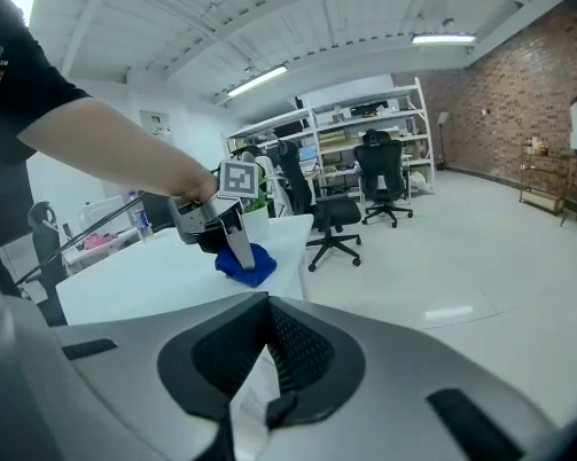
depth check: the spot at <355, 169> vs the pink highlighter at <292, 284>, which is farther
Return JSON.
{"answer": null}
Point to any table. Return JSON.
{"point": [138, 275]}
